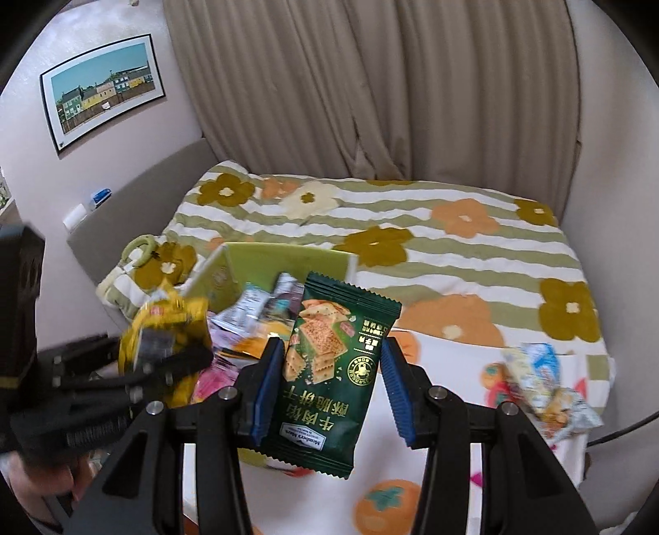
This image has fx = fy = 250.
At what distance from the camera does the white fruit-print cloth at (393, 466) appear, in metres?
0.25
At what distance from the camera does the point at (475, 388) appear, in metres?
0.30
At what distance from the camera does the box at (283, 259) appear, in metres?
0.42
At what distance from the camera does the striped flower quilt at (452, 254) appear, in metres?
0.76
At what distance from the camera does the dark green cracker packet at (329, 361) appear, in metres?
0.11
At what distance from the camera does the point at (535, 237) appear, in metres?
0.73
